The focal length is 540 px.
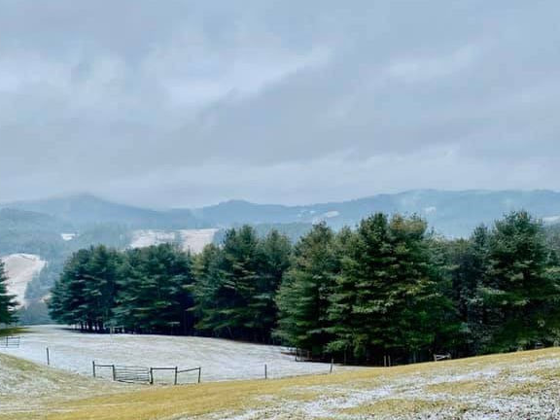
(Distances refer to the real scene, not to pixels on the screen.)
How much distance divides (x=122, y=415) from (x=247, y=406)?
6.27 m

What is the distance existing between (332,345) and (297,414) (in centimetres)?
4662

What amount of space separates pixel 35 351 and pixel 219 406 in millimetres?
50616

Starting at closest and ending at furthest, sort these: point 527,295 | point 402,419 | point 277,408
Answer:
point 402,419, point 277,408, point 527,295

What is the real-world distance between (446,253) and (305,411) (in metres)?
60.0

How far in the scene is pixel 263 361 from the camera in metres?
70.2

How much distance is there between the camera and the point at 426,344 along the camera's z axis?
223ft

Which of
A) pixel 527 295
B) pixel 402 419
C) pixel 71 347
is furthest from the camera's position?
pixel 71 347

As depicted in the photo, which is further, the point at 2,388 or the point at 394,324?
the point at 394,324

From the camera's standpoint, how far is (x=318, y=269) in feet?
251

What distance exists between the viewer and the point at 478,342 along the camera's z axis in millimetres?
68709

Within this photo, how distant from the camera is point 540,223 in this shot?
68389 mm

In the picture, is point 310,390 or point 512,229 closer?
point 310,390

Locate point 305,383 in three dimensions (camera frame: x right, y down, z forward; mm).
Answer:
(1517, 10286, 32214)

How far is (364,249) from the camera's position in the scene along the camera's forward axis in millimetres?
68935

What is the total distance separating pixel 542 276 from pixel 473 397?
4764 centimetres

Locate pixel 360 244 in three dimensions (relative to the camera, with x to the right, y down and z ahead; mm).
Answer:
(10098, 4365, 68915)

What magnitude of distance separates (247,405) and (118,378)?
34.0 metres

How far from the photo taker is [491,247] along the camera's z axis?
67631 millimetres

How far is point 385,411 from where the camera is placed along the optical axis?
19.9 m

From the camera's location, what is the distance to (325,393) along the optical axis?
2599 centimetres

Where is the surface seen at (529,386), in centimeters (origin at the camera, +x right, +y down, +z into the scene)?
(949, 673, 2107)

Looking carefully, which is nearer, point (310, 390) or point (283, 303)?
point (310, 390)
